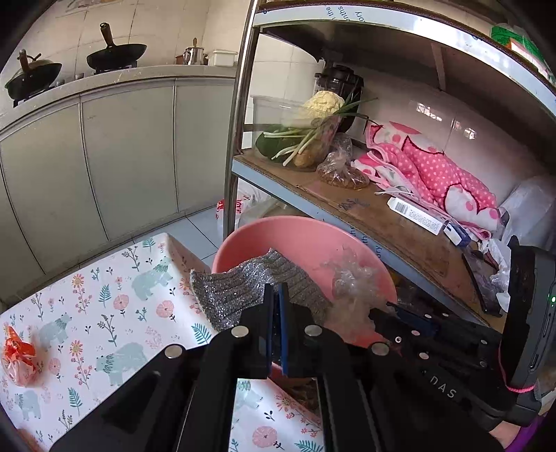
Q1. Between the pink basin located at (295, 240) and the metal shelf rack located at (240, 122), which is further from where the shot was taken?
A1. metal shelf rack

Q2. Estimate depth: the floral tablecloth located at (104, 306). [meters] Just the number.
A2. 0.184

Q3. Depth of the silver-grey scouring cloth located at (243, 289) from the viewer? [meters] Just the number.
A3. 0.142

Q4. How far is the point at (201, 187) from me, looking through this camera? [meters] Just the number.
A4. 1.046

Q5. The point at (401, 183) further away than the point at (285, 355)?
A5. yep

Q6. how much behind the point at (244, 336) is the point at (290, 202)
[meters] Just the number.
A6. 0.373

